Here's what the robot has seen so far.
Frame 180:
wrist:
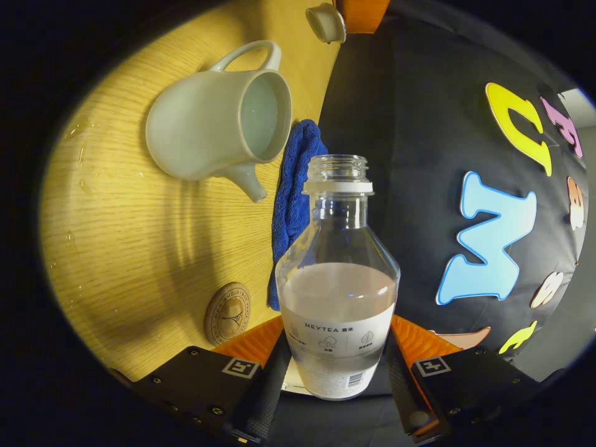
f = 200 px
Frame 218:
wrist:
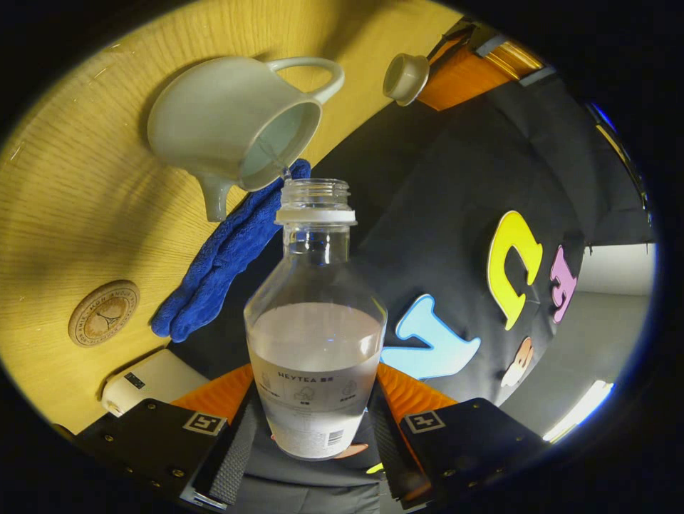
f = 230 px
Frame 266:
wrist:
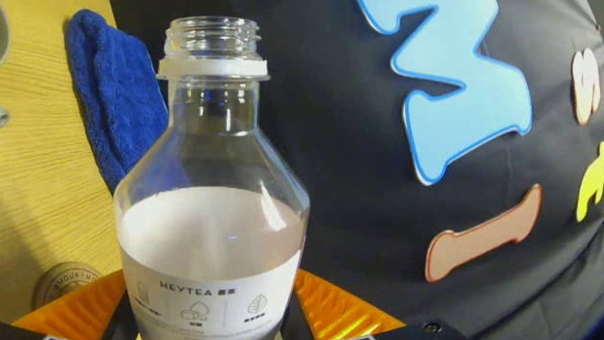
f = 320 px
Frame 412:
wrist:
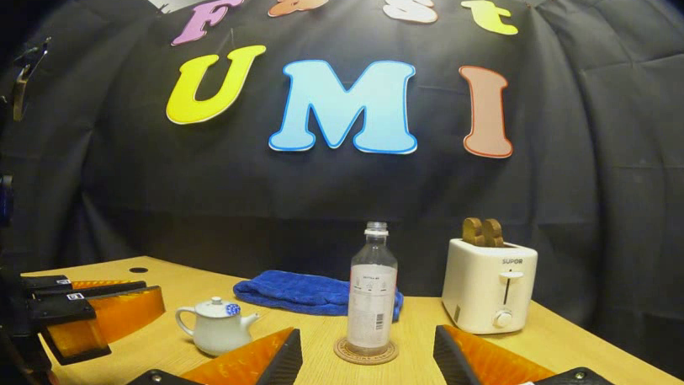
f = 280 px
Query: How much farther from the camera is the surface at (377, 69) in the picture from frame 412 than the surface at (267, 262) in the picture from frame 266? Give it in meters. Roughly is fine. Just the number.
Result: 0.56
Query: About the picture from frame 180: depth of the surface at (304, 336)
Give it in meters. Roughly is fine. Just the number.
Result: 0.09
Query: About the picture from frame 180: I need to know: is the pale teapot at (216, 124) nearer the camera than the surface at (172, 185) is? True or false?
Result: True
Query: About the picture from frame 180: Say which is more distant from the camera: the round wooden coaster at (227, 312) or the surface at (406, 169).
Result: surface at (406, 169)
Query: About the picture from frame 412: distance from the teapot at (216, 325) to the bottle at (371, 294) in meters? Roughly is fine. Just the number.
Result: 0.19
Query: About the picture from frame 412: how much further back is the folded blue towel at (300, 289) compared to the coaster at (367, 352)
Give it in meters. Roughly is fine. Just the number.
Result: 0.19
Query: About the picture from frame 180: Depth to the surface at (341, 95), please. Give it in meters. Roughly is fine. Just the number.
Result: 0.36
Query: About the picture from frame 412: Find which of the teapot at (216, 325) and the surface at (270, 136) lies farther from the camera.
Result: surface at (270, 136)
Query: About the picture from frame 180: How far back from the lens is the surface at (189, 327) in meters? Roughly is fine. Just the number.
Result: 0.15
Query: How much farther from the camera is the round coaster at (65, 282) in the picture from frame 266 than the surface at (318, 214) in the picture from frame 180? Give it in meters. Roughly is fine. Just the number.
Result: 0.06
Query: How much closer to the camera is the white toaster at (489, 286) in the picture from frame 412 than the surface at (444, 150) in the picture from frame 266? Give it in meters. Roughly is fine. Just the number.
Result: 0.11
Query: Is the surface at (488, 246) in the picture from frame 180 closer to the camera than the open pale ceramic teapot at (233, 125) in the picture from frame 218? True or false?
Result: False
